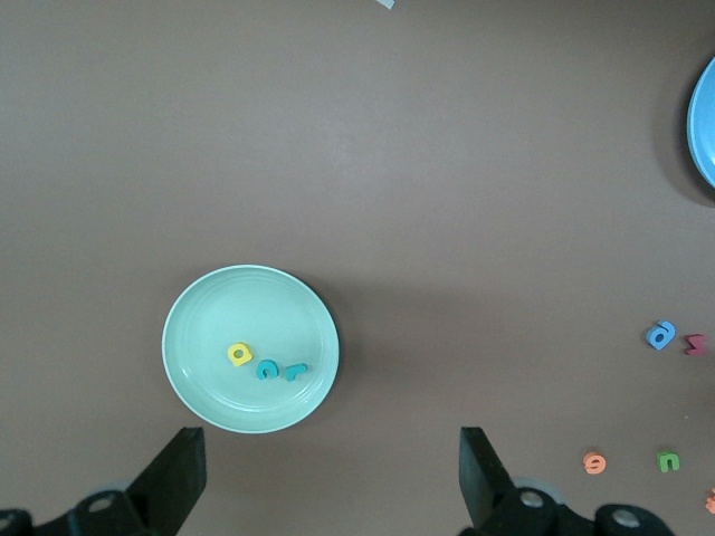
Ignoring sideways offset, the round pale green plate at x=257, y=306 is ahead of the fingertips along the tool axis by 0.34 metres.
